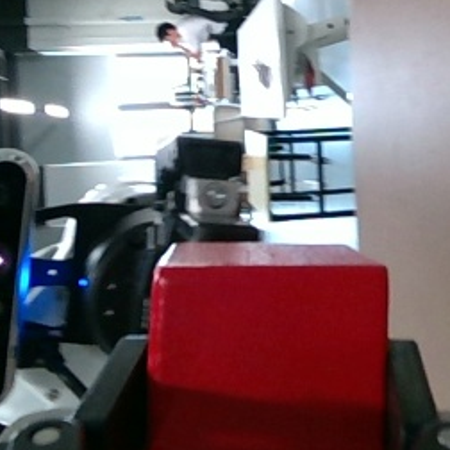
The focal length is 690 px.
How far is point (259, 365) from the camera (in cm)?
13.8
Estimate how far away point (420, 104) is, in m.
1.044
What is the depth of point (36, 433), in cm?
11.5
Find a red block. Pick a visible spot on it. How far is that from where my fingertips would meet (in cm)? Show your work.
Where the fingertips would meet: pixel (273, 377), depth ≈ 16.4 cm
Red block: pixel (268, 338), depth ≈ 13.9 cm
Ahead = object depth - fingertip depth = 13.9 - 16.4 = -2.5 cm
Right of the fingertips ≈ 0.1 cm
Down from the fingertips ≈ -1.7 cm
Distance = √(ahead² + right² + down²) = √((-2.5)² + 0.1² + (-1.7)²) = 3.0 cm
